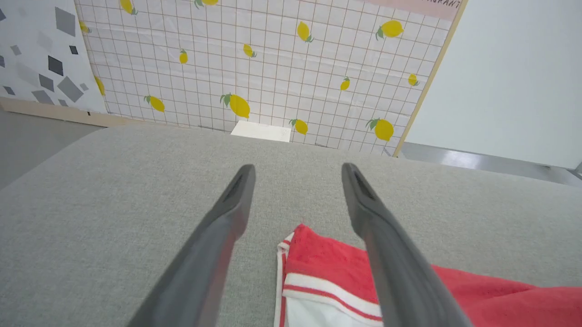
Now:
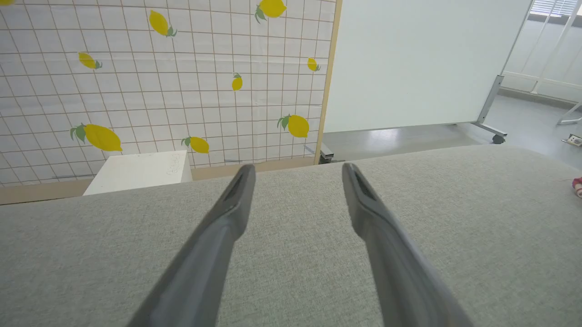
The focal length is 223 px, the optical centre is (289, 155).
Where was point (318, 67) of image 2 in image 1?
[417, 83]
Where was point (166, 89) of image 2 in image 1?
[292, 80]
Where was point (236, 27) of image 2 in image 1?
[358, 41]
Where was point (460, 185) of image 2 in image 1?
[514, 195]
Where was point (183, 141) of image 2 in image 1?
[291, 121]
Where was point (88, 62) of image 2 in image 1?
[248, 52]
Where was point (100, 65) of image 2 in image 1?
[255, 55]
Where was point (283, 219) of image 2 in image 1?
[388, 177]
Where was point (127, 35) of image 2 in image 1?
[279, 37]
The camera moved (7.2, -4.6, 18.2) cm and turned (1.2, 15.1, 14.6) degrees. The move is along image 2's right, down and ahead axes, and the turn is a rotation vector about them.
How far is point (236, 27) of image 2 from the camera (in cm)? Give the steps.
Match in image 1: (358, 41)
Lens distortion: small
Without the rotation = (358, 41) rotated by (-1.2, -15.1, -14.6) degrees = (269, 44)
Parallax in x = 269 − 236 = 33 px
Pixels from centre = 269 − 289 = -20 px
Depth = (focal length × move right − pixels from centre × move ahead) ÷ parallax = (223 × 7.2 − (-20) × 18.2) ÷ 33 = (1605.6 − (-364)) ÷ 33 = 1969.6 ÷ 33 = 59.7 cm
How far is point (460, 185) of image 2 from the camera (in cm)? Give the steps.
Match in image 1: (514, 195)
Lens distortion: too large to triangulate
Depth ≈ 27.1 cm
